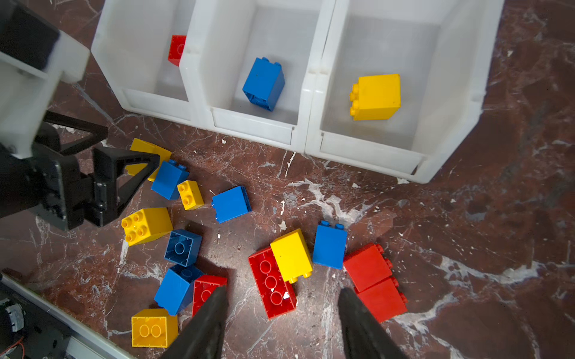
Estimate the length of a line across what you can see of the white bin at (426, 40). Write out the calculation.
Real span ~ 12.0 cm
Edge pixels: (321, 63), (483, 95)
Span in pixels = sqrt((483 - 321)**2 + (95 - 63)**2) = 165 px
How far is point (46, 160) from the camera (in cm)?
14.9
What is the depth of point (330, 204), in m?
0.235
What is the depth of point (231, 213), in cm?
23.9
